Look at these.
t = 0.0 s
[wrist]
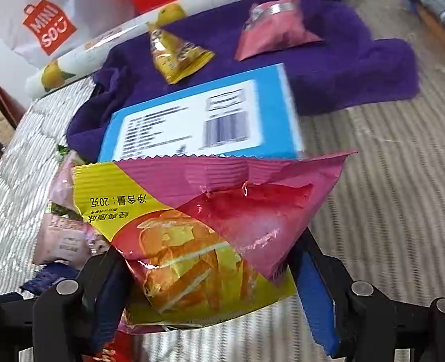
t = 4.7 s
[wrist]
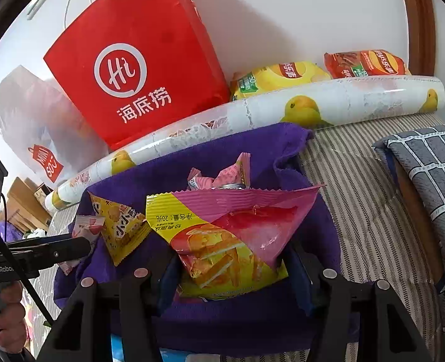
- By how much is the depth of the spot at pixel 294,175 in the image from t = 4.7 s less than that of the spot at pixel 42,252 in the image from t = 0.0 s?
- 78 millimeters
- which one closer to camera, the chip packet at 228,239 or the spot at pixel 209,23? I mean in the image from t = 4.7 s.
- The chip packet at 228,239
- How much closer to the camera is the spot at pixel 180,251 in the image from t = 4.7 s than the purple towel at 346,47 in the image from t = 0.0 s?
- 173 millimeters
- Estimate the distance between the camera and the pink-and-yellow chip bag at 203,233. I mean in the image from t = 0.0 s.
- 92 millimeters
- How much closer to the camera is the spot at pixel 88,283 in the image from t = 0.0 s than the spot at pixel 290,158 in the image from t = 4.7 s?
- 88 millimeters
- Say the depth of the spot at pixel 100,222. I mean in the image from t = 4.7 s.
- 168 millimeters
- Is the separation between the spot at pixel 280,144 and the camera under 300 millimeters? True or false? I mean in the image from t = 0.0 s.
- True
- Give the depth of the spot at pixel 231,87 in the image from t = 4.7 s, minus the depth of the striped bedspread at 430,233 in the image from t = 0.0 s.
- 115 millimeters
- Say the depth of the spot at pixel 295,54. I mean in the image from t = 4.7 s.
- 289 millimeters
